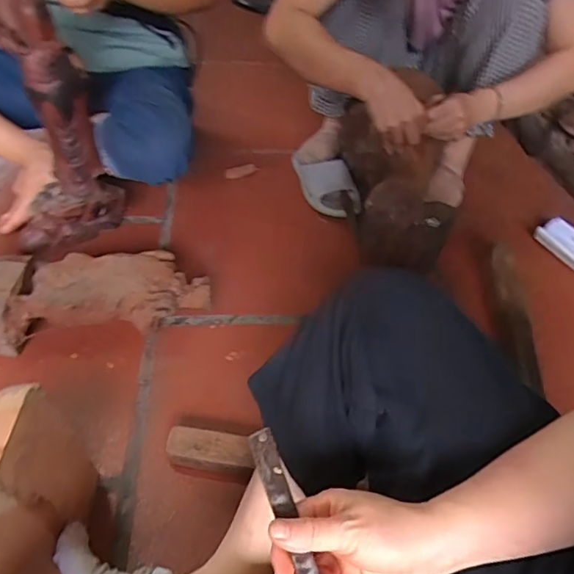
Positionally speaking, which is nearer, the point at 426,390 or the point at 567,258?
the point at 426,390

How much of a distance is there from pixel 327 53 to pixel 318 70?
0.047 m

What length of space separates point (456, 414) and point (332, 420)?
0.364ft

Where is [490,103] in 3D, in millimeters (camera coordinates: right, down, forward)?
(330, -298, 777)

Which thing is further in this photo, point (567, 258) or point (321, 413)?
point (567, 258)

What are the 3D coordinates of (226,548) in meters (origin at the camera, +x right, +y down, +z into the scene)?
(-0.061, 0.260, 0.487)

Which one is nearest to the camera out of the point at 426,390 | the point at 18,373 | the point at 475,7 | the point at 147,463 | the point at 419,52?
the point at 426,390

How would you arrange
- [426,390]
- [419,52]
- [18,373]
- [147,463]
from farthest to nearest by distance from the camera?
[419,52], [18,373], [147,463], [426,390]

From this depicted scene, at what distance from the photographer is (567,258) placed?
0.919 meters

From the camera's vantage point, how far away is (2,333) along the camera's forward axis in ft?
2.217

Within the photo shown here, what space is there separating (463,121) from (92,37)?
2.192 feet

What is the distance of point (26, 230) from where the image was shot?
856 millimetres

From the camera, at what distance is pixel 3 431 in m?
0.414

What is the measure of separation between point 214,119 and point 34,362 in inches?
38.01

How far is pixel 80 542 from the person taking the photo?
50.0 centimetres

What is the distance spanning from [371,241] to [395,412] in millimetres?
403

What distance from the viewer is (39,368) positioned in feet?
2.280

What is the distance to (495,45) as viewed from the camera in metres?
0.819

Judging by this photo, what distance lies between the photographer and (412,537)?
1.150 feet

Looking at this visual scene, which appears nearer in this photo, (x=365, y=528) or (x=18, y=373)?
(x=365, y=528)

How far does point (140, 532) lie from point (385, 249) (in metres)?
0.541

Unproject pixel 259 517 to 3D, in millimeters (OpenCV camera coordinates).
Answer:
(-27, 223, 475)

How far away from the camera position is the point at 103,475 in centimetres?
61.7
